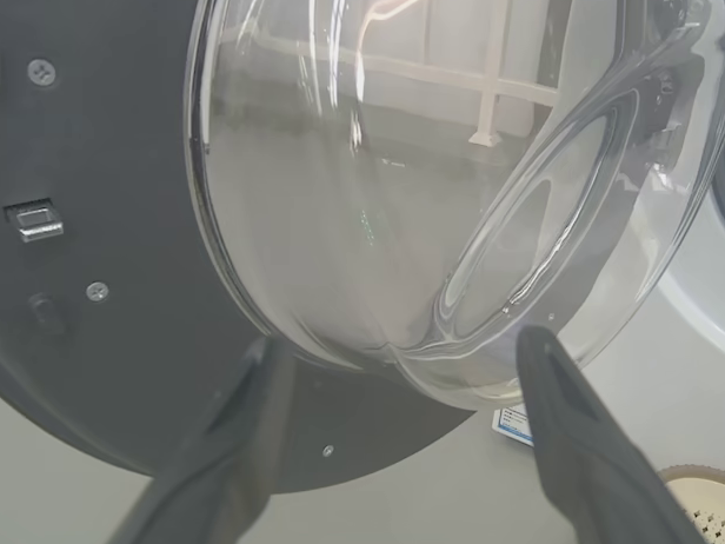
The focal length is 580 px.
[request] Between the spot at (166, 435) and the spot at (699, 238), which is further from where the shot was taken? Tell me briefly.
[reply] The spot at (699, 238) is the more distant one.
[request] Which sits in front relative to the camera, the spot at (450, 515) or the spot at (157, 78)? Tell me briefly.
[reply] I'd say the spot at (157, 78).
[request] Order the spot at (625, 410) and the spot at (15, 212) by distance to the camera: which is closest? Tell me briefly.
[reply] That would be the spot at (15, 212).
